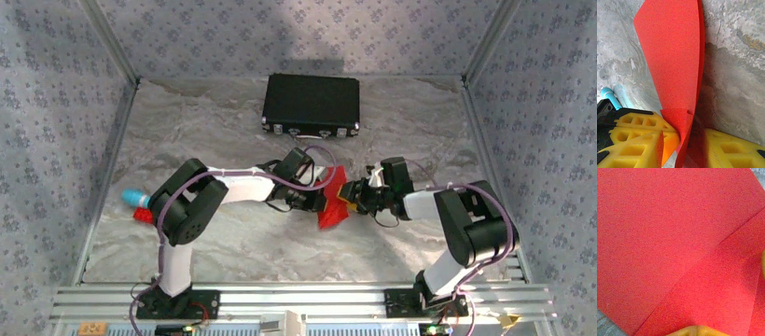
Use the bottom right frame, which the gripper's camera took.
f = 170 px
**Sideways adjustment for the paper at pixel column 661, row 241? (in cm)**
Close to 1.6 centimetres to the left.

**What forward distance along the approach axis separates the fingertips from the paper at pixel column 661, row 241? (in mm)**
Around 8 millimetres forward.

